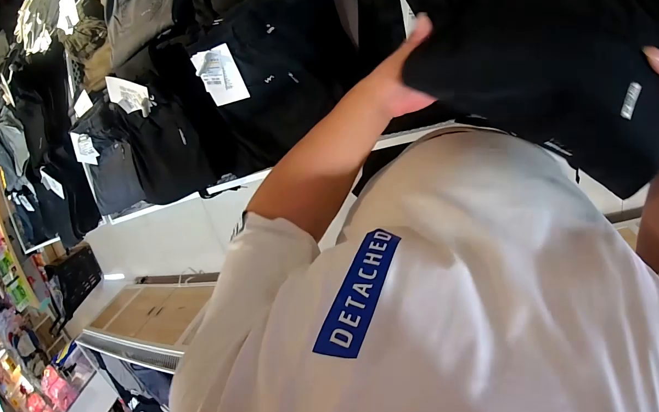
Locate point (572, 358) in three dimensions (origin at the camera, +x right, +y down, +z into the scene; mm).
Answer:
(155, 108, 166)

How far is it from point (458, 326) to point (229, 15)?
578mm

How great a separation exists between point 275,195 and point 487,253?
0.249 meters

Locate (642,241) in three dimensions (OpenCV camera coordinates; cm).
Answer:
(37.7, 5.2, 28.1)

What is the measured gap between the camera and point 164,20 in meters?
0.562

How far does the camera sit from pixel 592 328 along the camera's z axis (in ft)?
0.580

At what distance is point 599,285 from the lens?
0.200 meters

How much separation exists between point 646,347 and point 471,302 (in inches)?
5.69

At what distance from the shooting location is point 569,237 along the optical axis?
246 millimetres

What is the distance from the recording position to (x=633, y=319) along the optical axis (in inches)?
6.52

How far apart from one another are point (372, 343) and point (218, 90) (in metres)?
0.563

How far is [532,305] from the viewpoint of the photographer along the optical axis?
0.208 metres

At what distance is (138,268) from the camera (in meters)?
2.312

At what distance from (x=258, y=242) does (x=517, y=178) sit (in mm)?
277

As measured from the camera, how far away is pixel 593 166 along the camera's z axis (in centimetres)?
25.6

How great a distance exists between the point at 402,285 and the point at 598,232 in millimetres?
197

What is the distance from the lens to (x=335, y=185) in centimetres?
41.6

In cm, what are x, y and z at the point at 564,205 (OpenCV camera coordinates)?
(22.7, 0.1, 27.2)
